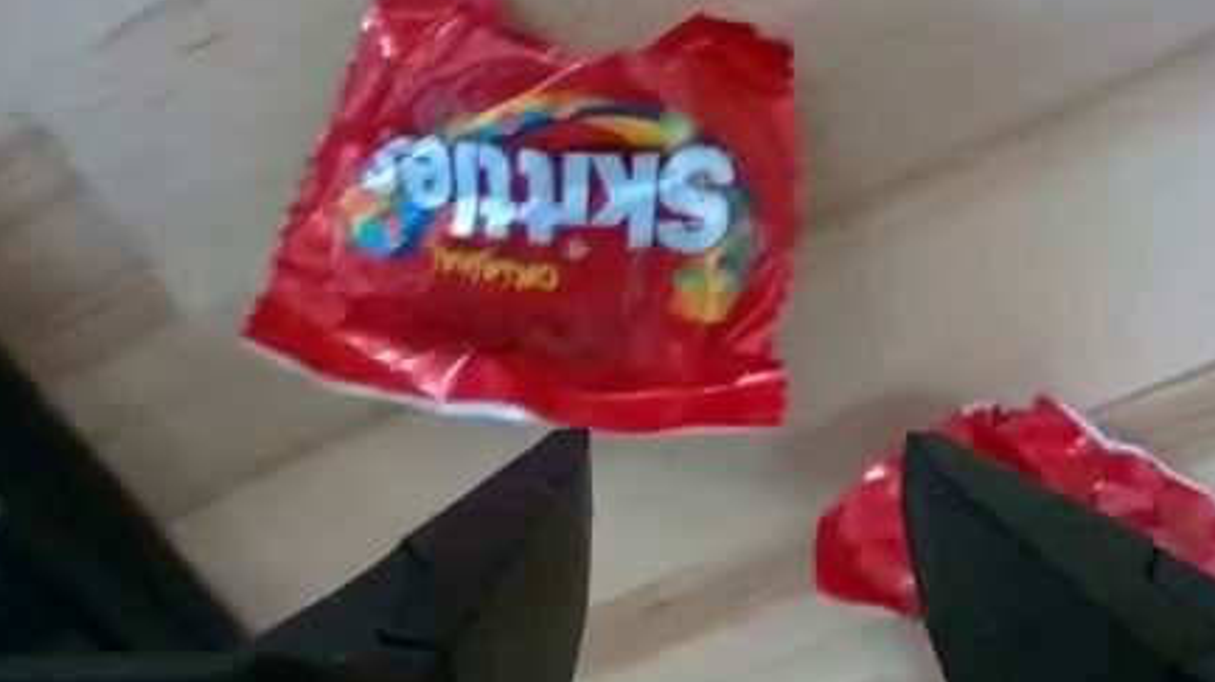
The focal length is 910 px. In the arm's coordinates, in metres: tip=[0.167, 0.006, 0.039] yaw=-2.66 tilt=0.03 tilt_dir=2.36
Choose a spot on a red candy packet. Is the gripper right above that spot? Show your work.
Red candy packet: at (537, 242)
Spot straight below the gripper: (736, 384)
Offset right in the picture ≈ -0.029 m
Offset up in the picture ≈ 0.020 m
Picture right, in the arm's axes = (cos(yaw), sin(yaw)) = (cos(-2.66), sin(-2.66)) = (-0.886, -0.463)
Picture up, in the arm's axes = (-sin(yaw), cos(yaw)) = (0.463, -0.886)
Move = offset right * picture right + offset up * picture up = -0.029 * (-0.886, -0.463) + 0.020 * (0.463, -0.886) = (0.035, -0.004) m
Goal = tip + move = (0.167, 0.006) + (0.035, -0.004) = (0.202, 0.002) m
Distance to move = sqrt(0.035^2 + (-0.004)^2) = 0.035 m
Lined up (within 0.02 m)? 0.035 >= 0.02, so no
